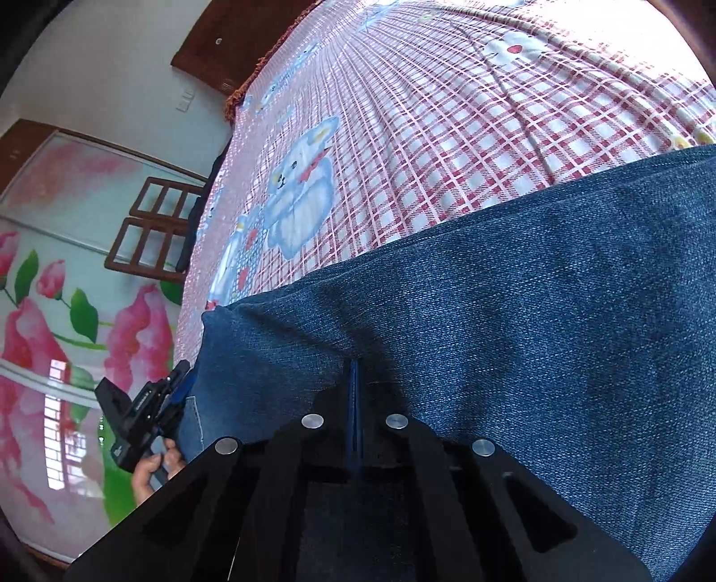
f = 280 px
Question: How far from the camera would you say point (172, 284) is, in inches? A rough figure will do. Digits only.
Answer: 54

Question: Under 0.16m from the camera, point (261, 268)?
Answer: Nope.

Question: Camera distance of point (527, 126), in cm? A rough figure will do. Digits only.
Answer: 9

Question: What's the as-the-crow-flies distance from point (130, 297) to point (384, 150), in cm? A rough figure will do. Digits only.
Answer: 160

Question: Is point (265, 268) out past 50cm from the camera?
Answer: Nope.

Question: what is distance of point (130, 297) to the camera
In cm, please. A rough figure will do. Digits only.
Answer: 113

